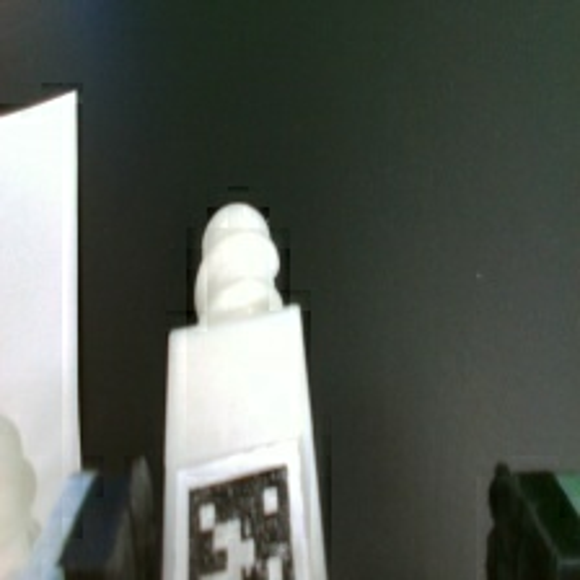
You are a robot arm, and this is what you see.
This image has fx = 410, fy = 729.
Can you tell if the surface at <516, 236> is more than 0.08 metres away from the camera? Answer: yep
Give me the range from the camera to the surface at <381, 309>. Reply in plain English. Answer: The range from the camera to the surface at <381, 309> is 0.133 metres.
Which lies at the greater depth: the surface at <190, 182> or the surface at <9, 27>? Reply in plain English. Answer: For the surface at <190, 182> versus the surface at <9, 27>, the deeper object is the surface at <9, 27>.
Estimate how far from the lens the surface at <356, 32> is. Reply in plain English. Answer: Along the camera's viewing axis, the surface at <356, 32> is 0.184 metres out.
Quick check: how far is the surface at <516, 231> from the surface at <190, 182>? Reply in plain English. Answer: The distance from the surface at <516, 231> to the surface at <190, 182> is 0.118 metres.
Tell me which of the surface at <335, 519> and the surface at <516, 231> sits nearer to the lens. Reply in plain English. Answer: Between the surface at <516, 231> and the surface at <335, 519>, the nearer to the camera turns out to be the surface at <335, 519>.
